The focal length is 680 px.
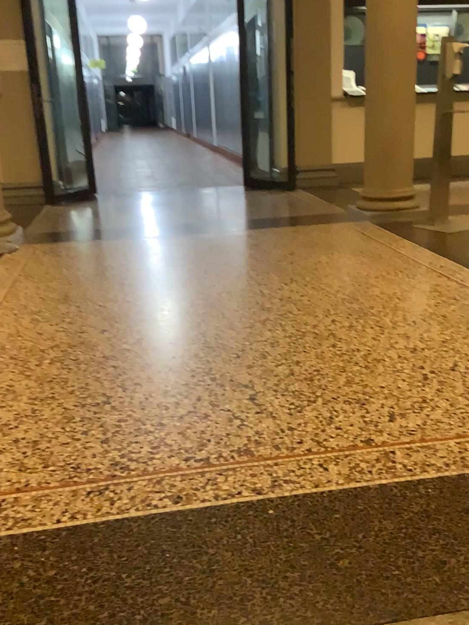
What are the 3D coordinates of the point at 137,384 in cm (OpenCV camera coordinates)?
(-35, 26, 244)

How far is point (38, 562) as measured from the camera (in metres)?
1.50

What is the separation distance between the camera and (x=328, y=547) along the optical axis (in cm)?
150

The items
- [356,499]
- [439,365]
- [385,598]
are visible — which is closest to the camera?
[385,598]

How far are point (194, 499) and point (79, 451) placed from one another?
444mm

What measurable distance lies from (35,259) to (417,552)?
3.62 meters

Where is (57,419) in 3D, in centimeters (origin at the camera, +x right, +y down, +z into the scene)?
(-57, 34, 219)

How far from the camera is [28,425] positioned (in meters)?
2.15

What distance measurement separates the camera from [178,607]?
1.35 metres

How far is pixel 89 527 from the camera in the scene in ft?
5.28

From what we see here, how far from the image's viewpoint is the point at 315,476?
1789 mm

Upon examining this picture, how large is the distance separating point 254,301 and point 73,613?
217 centimetres

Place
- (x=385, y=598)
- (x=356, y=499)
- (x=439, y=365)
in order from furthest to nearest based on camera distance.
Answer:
1. (x=439, y=365)
2. (x=356, y=499)
3. (x=385, y=598)

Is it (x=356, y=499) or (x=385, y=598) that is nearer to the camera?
(x=385, y=598)

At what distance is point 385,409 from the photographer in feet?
7.02

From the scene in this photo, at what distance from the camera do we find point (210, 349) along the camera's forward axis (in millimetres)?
2758

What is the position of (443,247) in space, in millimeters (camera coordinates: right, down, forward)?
(1387, -434, 4464)

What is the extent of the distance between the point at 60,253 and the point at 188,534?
340cm

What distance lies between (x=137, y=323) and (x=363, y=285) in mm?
1229

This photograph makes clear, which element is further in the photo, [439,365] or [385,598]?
[439,365]

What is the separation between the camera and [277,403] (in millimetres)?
2229

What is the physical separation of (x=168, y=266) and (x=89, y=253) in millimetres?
745
